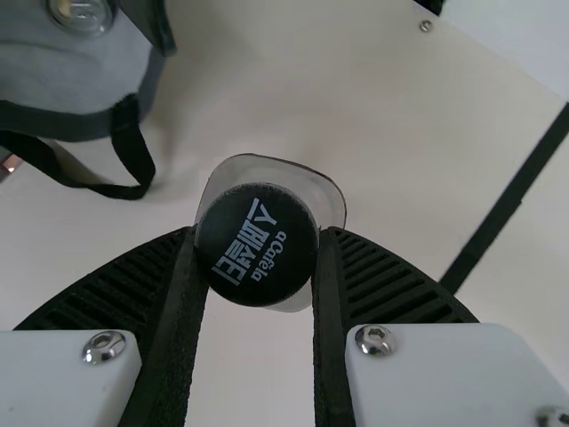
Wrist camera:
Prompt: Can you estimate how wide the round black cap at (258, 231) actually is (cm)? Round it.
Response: 4

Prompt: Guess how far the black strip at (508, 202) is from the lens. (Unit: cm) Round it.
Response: 33

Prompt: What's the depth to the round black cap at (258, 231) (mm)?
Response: 106

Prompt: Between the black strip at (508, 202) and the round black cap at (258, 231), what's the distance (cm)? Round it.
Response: 32

